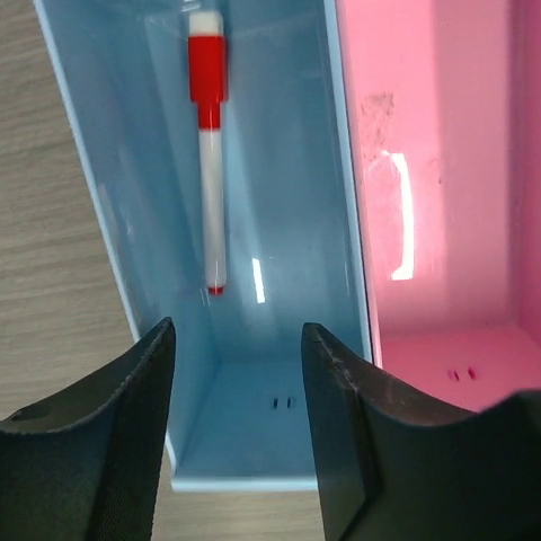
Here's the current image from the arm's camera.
<question>left/right distance from the fingertips to the pink bin near column 480, row 98
A: right 93 millimeters B: left 93 millimeters</question>
<answer>A</answer>
<question>What is the distance between the camera and the pink bin near column 480, row 98?
A: 338 millimeters B: 170 millimeters C: 671 millimeters</question>
<answer>B</answer>
